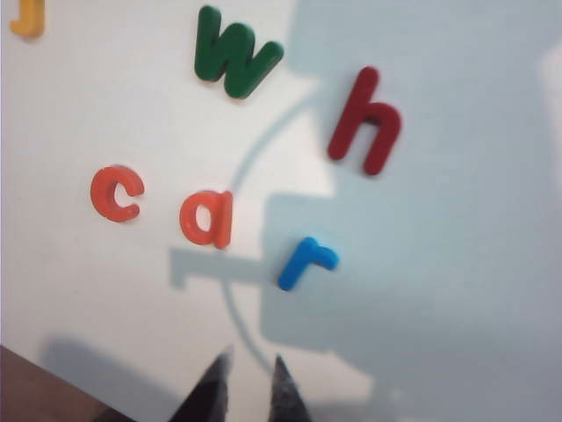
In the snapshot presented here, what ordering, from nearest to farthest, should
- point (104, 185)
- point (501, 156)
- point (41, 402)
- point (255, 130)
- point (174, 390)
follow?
point (501, 156) < point (255, 130) < point (104, 185) < point (174, 390) < point (41, 402)

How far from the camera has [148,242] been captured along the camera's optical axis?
0.177m

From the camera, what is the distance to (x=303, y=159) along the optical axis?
148 millimetres

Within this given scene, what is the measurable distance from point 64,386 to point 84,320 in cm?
4.7

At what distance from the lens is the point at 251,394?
0.180 m

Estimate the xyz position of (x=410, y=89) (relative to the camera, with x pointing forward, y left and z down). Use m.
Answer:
(0.132, -0.041, -0.040)

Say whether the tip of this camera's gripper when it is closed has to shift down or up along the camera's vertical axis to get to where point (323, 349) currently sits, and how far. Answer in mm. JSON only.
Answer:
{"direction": "down", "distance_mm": 20}

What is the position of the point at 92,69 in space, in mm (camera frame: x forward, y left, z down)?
(165, 79, -58)

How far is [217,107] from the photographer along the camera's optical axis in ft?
0.502

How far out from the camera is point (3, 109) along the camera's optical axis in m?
0.184

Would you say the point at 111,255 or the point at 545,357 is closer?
the point at 545,357

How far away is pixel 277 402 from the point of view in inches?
3.15

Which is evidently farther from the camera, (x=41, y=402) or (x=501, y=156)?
(x=41, y=402)

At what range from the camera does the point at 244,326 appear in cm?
17.3

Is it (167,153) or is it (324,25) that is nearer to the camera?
(324,25)

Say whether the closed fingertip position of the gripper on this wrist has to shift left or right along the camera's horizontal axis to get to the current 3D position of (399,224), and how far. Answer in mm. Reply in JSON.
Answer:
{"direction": "right", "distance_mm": 50}

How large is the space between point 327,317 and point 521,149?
9.1 cm

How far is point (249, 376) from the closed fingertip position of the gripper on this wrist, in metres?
0.091

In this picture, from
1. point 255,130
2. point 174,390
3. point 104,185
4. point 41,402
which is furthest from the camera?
point 41,402

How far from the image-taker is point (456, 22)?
0.405 feet

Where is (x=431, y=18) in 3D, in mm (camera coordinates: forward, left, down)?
(125, -45, -59)

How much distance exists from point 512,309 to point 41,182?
20.4 cm

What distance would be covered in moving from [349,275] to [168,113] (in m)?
0.096

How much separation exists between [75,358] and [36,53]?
14.8cm

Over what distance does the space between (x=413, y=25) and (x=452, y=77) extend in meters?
0.021

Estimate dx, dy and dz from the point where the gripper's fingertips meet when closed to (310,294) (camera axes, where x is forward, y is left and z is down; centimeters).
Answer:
(6.5, -1.9, -0.3)

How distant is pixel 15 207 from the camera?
0.642ft
